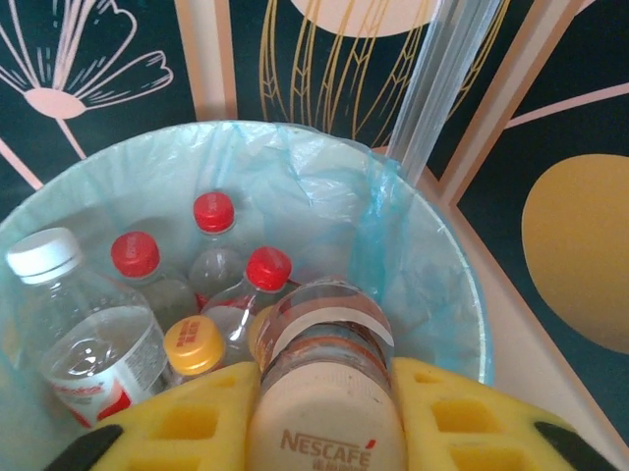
1. Which vertical edge of the frame is not the closest one to the larger white-capped bottle at (x=92, y=336), right or left?
right
2. Seen from the camera, to align the gripper with the larger white-capped bottle at (x=92, y=336), should I move the gripper right or left?
left
